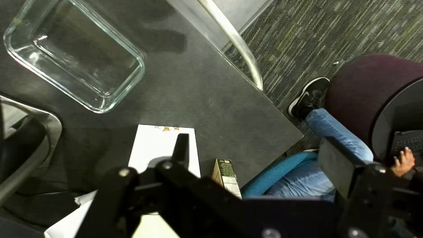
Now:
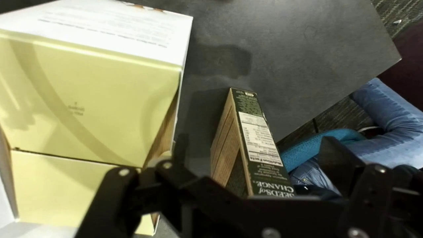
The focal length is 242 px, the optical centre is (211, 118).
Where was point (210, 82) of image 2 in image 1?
[204, 157]
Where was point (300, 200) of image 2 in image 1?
on the gripper
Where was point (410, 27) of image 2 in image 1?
[346, 66]
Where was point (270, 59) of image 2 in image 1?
[236, 142]
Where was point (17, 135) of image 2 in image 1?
hidden
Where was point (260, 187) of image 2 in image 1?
hidden
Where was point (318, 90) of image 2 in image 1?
[264, 154]
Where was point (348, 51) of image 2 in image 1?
[276, 135]
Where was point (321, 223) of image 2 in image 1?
on the gripper
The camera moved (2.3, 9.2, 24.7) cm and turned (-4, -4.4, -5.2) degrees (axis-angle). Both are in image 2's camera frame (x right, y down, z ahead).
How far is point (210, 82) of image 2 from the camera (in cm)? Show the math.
Match in image 1: (204, 157)
Lens distortion: small
Without the rotation = (204, 157) rotated by (4, 4.4, 5.2) degrees = (220, 140)
Shift in y = 140 - 82 = 58 px
Pixels from centre = 140 - 118 = 22 px
Depth = (focal length · move down - pixels from centre · move ahead) / shift = (242 · 9.2 - 22 · 24.7) / 58 = (2226.4 - 543.4) / 58 = 1683 / 58 = 29.0 cm
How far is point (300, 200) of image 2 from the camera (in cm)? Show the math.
Match in image 1: it moves with the camera, so can't triangulate
Depth by eye ≈ 9.6 cm
